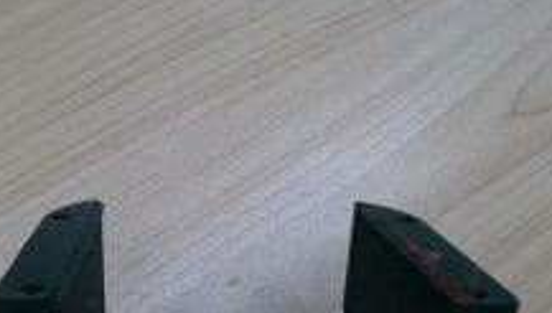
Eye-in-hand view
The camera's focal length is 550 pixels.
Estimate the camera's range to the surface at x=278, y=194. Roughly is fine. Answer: I'd estimate 14 centimetres.
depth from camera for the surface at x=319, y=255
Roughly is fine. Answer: The surface at x=319, y=255 sits about 13 centimetres away.
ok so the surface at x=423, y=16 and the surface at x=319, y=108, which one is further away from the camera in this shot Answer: The surface at x=423, y=16 is more distant.
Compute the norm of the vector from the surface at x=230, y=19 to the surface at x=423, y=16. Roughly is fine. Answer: Looks like 6 centimetres.
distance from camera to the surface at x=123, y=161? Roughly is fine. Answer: I'd say 14 centimetres.
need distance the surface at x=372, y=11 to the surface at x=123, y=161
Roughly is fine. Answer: Best guess: 9 centimetres.
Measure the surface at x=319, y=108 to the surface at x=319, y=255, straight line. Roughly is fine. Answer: About 5 centimetres.
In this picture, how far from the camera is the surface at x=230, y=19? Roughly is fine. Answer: Maybe 18 centimetres.
